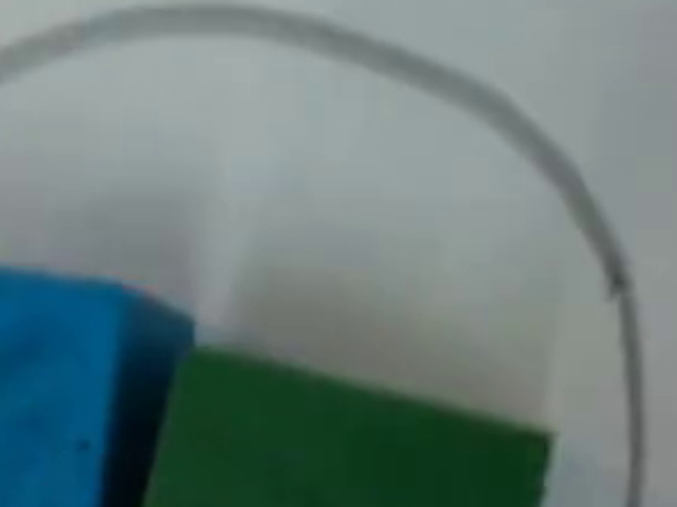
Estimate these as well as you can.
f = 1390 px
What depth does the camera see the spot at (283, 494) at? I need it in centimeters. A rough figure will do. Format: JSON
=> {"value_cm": 17}
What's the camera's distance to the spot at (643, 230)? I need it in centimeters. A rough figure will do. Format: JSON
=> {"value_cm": 22}
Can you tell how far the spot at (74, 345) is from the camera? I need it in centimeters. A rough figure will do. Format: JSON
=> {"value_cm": 18}
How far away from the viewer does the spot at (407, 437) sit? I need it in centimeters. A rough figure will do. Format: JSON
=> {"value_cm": 17}
